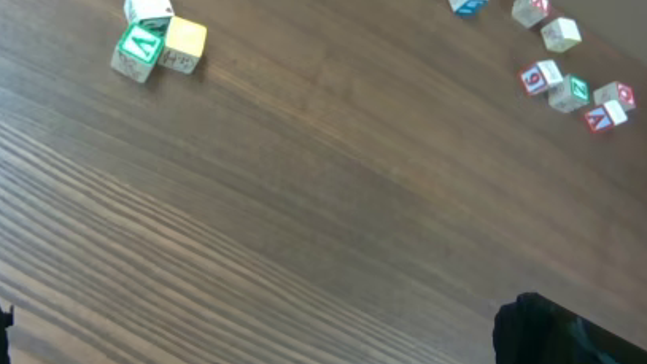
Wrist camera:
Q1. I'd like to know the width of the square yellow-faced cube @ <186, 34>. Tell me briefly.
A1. Best guess: 30mm.

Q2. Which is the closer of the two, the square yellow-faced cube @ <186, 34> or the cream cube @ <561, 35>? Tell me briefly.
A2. The square yellow-faced cube, it seems.

